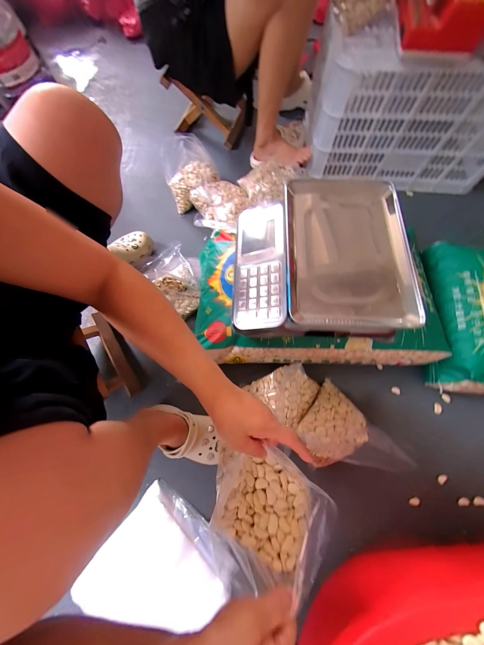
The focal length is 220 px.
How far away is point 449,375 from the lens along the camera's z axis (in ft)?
1.71

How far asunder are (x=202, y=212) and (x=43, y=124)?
0.47m

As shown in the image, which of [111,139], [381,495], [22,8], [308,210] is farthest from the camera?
[22,8]

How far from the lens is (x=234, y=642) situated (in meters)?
0.20

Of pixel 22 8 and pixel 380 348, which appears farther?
pixel 22 8

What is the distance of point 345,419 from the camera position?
508 millimetres

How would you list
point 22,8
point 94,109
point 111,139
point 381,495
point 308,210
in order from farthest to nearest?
point 22,8, point 381,495, point 308,210, point 111,139, point 94,109

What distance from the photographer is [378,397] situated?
0.65 meters

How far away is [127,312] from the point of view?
271 mm

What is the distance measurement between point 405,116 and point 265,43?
41.8 centimetres

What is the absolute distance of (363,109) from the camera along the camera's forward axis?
586mm

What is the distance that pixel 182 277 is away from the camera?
68.0 centimetres

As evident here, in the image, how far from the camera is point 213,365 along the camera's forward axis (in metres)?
0.30

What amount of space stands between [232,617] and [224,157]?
1174mm

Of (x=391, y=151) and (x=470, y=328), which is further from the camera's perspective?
(x=391, y=151)

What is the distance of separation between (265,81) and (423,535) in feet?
4.36

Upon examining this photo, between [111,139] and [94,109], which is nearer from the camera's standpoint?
[94,109]

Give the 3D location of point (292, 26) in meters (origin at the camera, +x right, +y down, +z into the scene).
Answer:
(0.123, -0.718, 0.533)

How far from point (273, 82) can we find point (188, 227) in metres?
0.53

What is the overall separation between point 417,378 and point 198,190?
872 millimetres

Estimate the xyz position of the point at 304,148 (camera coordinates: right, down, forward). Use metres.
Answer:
(0.210, -0.581, 0.734)

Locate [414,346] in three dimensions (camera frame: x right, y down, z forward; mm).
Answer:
(399, 55, 510)

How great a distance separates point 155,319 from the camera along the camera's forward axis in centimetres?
27.9
